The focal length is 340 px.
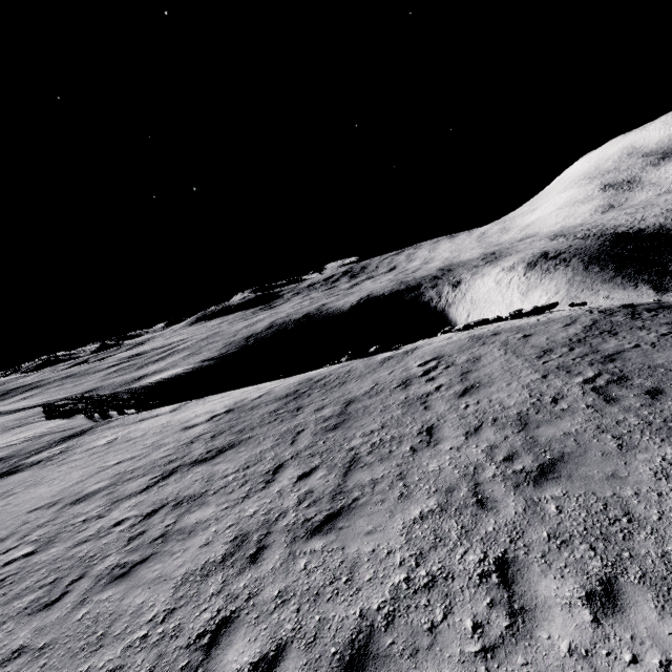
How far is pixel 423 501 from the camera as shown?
6.20 m

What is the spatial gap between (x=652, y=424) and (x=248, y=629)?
7968 mm

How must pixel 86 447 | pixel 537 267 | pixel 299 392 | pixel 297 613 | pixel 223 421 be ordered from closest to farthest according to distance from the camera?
pixel 297 613, pixel 223 421, pixel 299 392, pixel 86 447, pixel 537 267

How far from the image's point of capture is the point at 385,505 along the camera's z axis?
251 inches

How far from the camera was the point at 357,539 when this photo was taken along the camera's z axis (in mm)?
5781

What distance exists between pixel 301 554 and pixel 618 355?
10.3 m

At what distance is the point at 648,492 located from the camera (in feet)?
16.6

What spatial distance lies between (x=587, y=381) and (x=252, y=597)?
9.09m

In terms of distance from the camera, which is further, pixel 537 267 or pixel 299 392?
pixel 537 267

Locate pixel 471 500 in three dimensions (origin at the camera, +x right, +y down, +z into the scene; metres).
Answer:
(2.38, 2.88, 5.88)

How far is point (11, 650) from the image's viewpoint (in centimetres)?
563

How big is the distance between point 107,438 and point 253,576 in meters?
15.3

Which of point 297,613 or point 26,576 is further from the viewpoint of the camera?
point 26,576

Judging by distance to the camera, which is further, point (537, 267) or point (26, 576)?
point (537, 267)

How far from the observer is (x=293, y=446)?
9.92m

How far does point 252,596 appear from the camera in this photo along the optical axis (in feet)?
17.3

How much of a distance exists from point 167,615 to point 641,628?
635 centimetres

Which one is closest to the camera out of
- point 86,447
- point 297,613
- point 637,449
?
point 297,613

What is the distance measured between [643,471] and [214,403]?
17.0m

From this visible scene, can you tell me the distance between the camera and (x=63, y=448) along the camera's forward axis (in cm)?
1747

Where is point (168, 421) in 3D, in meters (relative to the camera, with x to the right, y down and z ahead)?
(-8.34, 4.26, 16.73)

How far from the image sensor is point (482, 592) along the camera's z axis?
432cm

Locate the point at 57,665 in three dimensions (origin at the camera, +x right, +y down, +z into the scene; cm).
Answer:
(-423, 499, 510)
